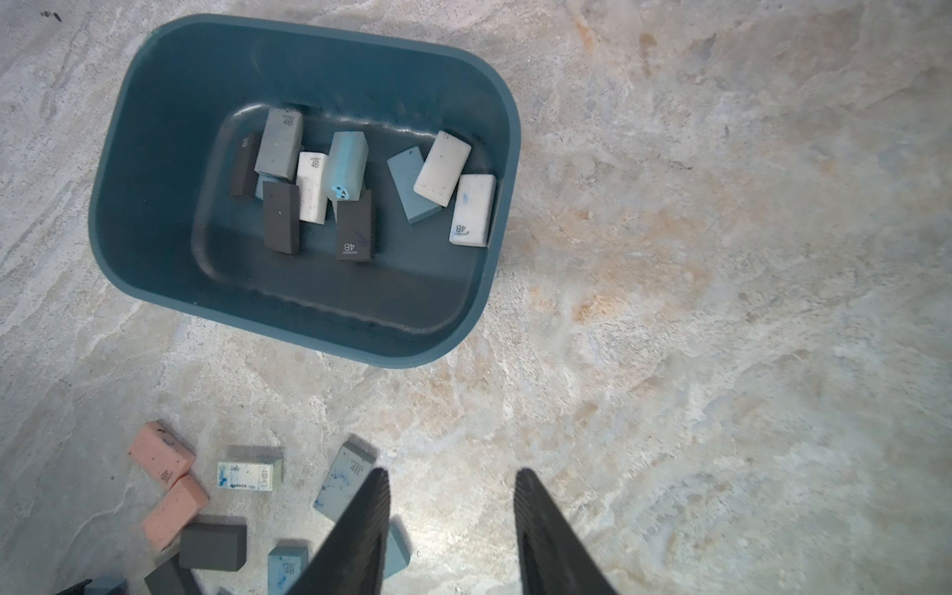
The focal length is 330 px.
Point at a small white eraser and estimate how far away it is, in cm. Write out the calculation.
Position in the image: (447, 155)
Endpoints: (428, 199), (457, 138)
Span in pixels = √((457 − 428)² + (199 − 138)²) = 68 px
Actual span ≈ 4.5 cm
Distance = focal length × actual span / span in pixels = 330 × 4.5 / 68 = 21.8 cm
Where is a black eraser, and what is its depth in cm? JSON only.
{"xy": [282, 199], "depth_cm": 23.1}
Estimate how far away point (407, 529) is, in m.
0.227
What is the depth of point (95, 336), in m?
0.267
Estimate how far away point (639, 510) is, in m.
0.212
